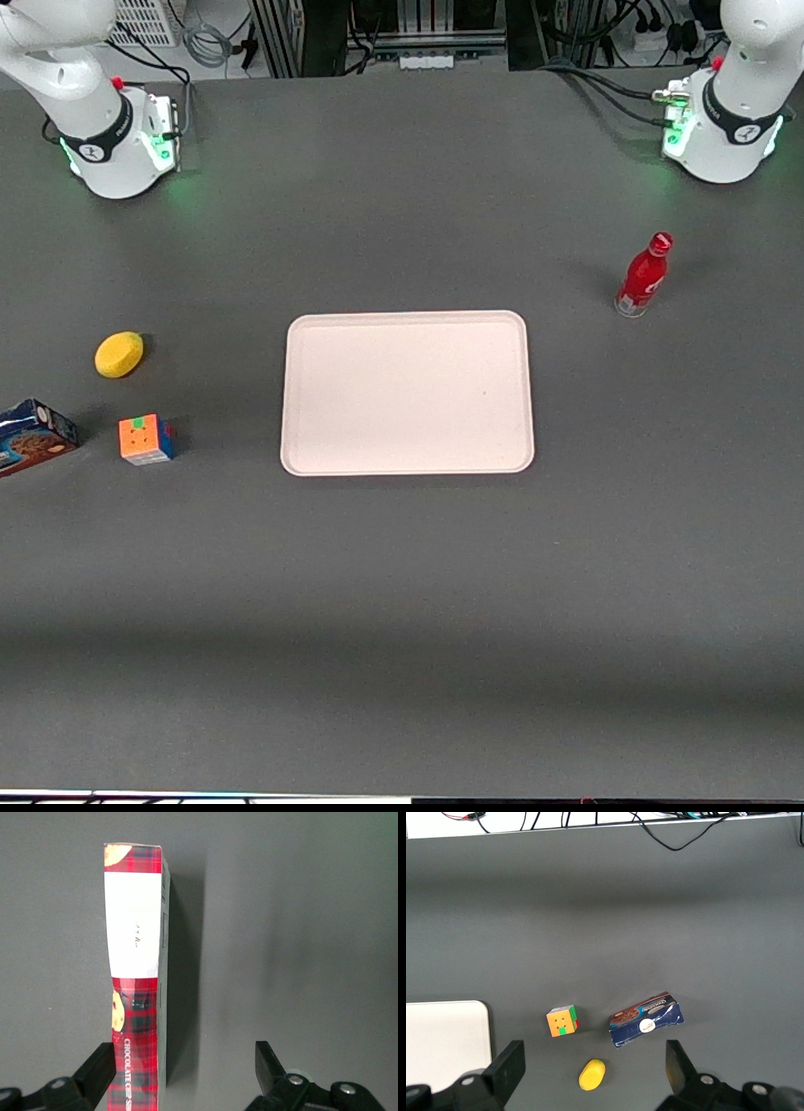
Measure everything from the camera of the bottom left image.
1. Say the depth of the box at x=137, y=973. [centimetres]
16.9 cm.
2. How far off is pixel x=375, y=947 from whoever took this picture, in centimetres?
25.7 cm.
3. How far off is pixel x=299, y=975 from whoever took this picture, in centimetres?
26.0 cm.
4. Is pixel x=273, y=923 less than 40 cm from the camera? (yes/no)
Yes.
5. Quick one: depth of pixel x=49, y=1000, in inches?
10.3 in.
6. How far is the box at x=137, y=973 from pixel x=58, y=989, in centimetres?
14.5 cm.
